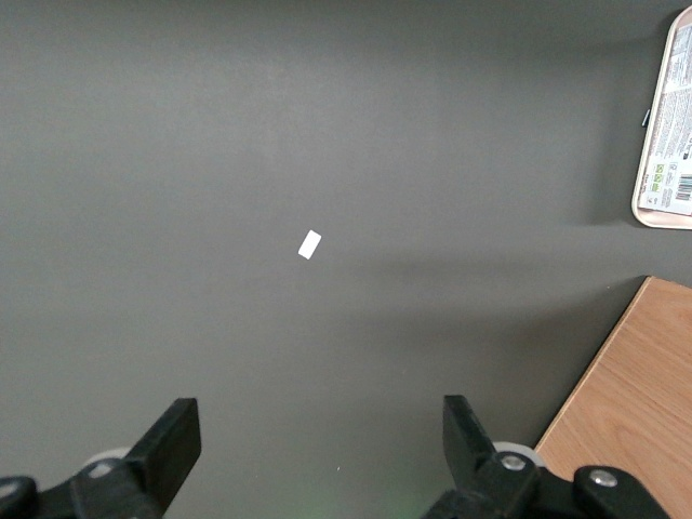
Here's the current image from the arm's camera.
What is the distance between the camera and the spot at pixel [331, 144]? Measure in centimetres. Approx. 53.3 centimetres
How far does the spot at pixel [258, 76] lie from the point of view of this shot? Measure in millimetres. Approx. 512 millimetres
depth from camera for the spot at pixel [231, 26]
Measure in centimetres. Approx. 49.6 centimetres
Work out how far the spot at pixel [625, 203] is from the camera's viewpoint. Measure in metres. Approx. 0.549 metres
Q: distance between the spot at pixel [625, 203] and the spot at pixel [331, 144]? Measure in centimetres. Approx. 39.4 centimetres
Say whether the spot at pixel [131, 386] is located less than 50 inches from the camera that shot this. Yes
